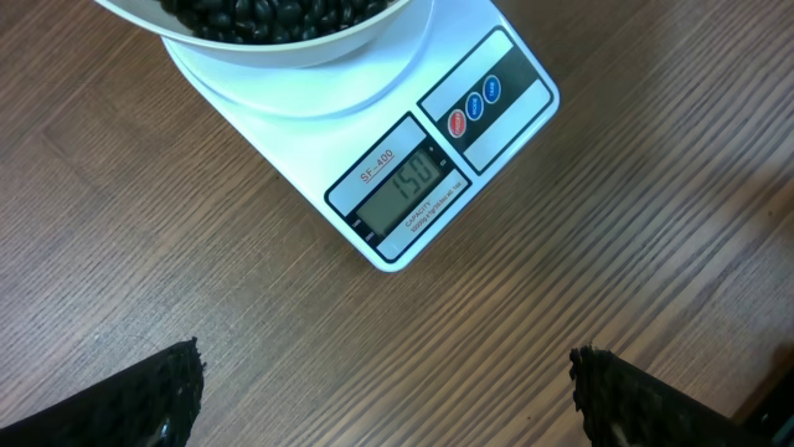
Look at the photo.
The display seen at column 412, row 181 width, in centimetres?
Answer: around 2.0cm
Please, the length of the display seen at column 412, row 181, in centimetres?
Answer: around 5.1cm
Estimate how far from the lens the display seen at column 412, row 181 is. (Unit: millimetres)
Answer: around 227mm
